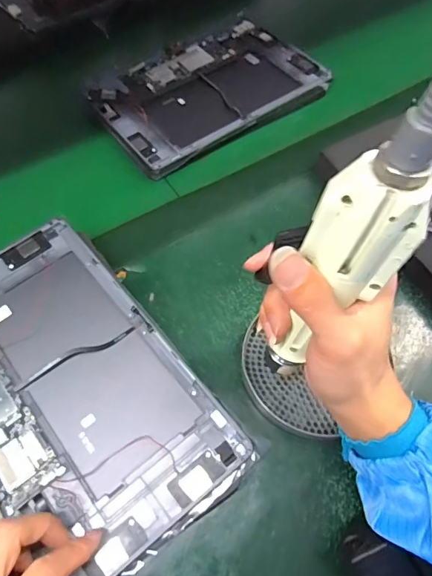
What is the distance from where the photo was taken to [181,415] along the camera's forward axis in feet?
0.965

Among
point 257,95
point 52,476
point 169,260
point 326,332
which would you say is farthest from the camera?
point 257,95

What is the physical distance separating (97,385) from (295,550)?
176 mm

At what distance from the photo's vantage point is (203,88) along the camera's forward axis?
50.1 centimetres

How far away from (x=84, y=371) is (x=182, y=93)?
35.0cm

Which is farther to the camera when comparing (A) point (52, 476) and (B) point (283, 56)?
(B) point (283, 56)

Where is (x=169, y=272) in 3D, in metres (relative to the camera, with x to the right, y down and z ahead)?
(-0.043, -0.015, 0.381)

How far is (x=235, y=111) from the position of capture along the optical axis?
47.9cm

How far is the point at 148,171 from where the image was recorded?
0.433 metres

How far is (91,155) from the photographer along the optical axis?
437 mm

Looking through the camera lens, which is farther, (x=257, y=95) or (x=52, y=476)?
(x=257, y=95)

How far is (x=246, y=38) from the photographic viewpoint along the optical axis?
0.545 metres

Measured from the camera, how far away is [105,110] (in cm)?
47.2

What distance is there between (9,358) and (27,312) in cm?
3.9

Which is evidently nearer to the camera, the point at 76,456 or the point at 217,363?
the point at 76,456

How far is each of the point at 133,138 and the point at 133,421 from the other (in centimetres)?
30.3

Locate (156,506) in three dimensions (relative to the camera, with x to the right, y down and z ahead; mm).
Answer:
(-40, 143, 266)

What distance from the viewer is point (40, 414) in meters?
0.287

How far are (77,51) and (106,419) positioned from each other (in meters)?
0.503

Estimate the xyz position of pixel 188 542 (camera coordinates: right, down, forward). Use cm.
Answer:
(-1.9, 17.1, 27.4)

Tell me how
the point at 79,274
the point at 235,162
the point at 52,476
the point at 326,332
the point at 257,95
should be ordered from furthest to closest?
the point at 257,95
the point at 235,162
the point at 79,274
the point at 52,476
the point at 326,332

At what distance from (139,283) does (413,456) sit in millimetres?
243

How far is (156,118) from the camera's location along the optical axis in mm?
467
